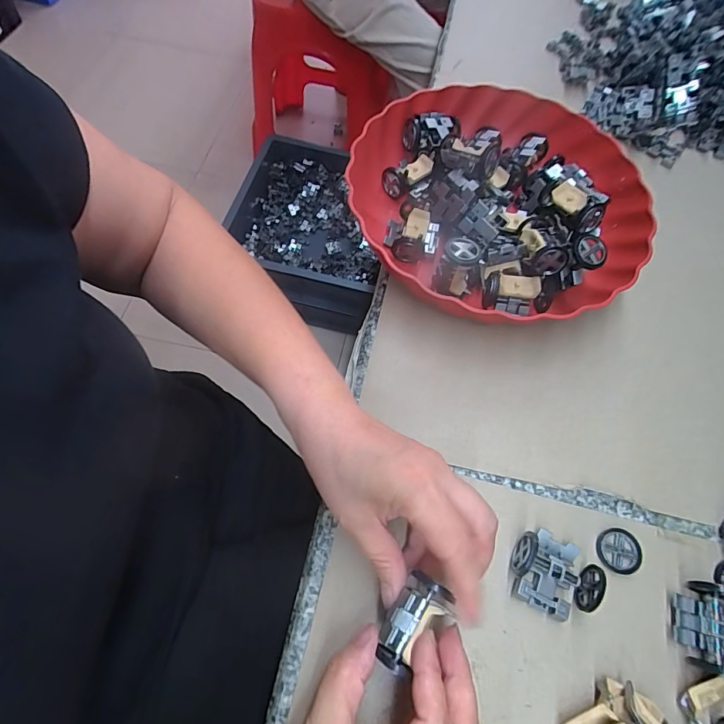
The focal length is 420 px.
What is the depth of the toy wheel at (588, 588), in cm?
26.3
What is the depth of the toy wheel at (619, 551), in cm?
28.1
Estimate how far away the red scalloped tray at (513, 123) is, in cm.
37.0
